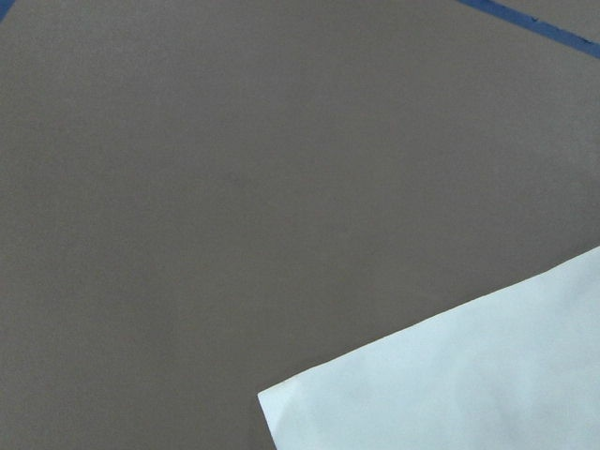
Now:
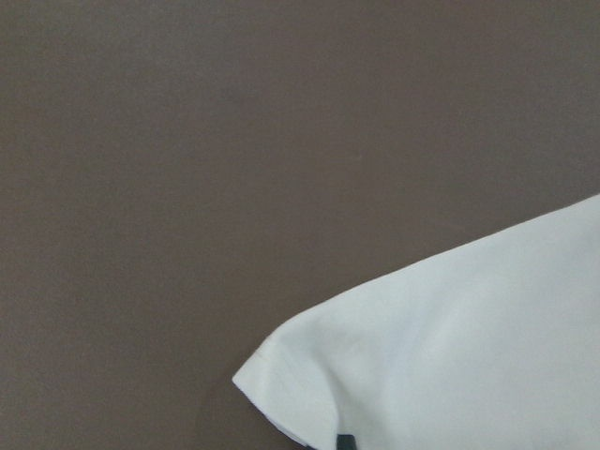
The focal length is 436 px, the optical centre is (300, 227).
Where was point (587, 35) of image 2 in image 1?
out of view
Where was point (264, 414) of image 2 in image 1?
out of view
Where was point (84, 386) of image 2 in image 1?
out of view
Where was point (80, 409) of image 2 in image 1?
out of view
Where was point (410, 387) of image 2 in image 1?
out of view
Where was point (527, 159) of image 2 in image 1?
out of view
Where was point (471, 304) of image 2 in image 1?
out of view
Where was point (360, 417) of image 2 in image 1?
out of view
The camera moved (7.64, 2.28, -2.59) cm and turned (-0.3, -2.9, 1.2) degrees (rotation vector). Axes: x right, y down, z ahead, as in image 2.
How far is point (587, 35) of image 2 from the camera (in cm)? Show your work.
In image 1: out of view, so can't triangulate
Depth by eye ≈ 24.9 cm
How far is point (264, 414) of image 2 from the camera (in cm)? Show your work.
In image 1: out of view, so can't triangulate
Depth by eye ≈ 20.1 cm
